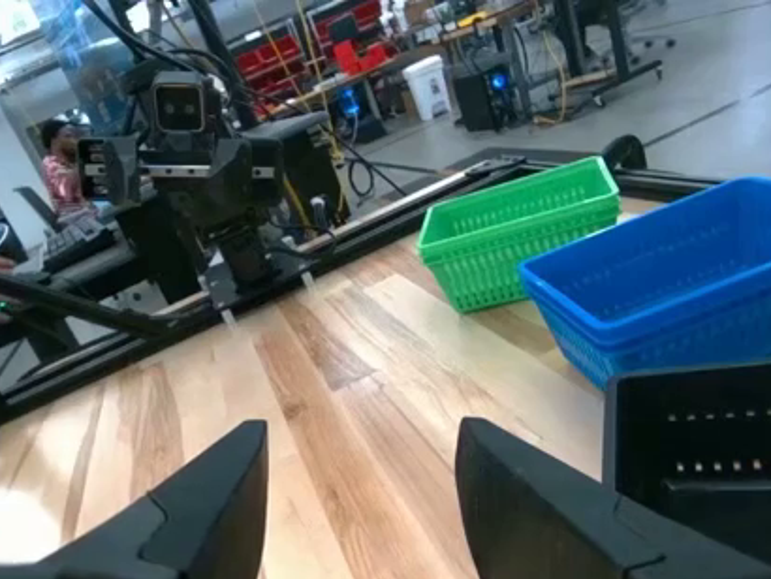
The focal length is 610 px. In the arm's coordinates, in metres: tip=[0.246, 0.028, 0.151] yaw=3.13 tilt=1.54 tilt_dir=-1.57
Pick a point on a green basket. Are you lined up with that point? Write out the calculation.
Green basket: at (472, 235)
Where the gripper would land if lowered straight down: below the picture
Offset right in the picture ≈ 0.092 m
Offset up in the picture ≈ 0.402 m
Picture right, in the arm's axes = (cos(yaw), sin(yaw)) = (cos(3.13), sin(3.13)) = (-1.000, 0.012)
Picture up, in the arm's axes = (-sin(yaw), cos(yaw)) = (-0.012, -1.000)
Move = offset right × picture right + offset up × picture up = 0.092 × (-1.000, 0.012) + 0.402 × (-0.012, -1.000) = (-0.097, -0.401) m
New position = tip + move = (0.246, 0.028) + (-0.097, -0.401) = (0.149, -0.373) m
Length of the move = √((-0.097)² + (-0.401)²) = 0.413 m
Lined up (within 0.02 m)? 0.413 ≥ 0.02, so no
